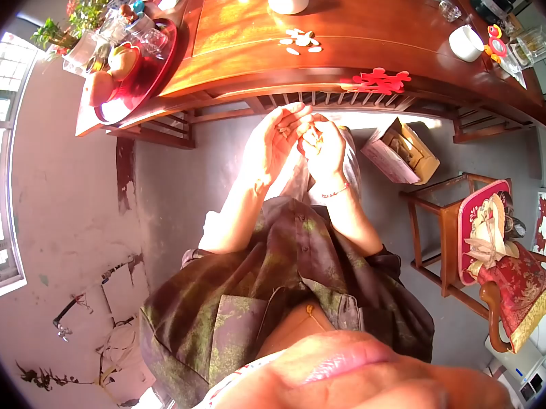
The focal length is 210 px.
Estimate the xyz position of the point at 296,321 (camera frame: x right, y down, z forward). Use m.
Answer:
(0.026, 0.133, 0.211)

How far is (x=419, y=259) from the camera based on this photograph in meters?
0.883

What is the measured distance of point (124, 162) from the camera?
42.41 inches

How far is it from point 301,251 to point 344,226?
0.098m

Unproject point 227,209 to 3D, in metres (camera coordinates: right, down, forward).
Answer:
(-0.081, 0.009, 0.367)

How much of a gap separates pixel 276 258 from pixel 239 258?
0.078 metres

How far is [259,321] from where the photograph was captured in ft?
0.589

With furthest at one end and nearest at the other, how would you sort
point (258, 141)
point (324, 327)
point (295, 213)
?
point (295, 213)
point (258, 141)
point (324, 327)

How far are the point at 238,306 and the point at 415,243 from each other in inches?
40.69

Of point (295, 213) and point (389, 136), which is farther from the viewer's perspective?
point (389, 136)

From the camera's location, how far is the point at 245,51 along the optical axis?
33.4 cm

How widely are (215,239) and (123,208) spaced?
3.528 feet

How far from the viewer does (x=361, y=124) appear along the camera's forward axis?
3.183 feet

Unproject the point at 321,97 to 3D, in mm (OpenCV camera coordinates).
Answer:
(217, -489, 851)

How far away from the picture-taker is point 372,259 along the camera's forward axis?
13.86 inches

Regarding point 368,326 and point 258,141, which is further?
point 258,141

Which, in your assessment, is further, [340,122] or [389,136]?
[340,122]

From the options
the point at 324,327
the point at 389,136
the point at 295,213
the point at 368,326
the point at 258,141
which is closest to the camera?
the point at 368,326

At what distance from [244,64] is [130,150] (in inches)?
46.87

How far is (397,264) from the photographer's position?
1.130 ft

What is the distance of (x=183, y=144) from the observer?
107.9 cm

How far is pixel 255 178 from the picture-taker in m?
0.328

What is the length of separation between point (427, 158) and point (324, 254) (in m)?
0.782
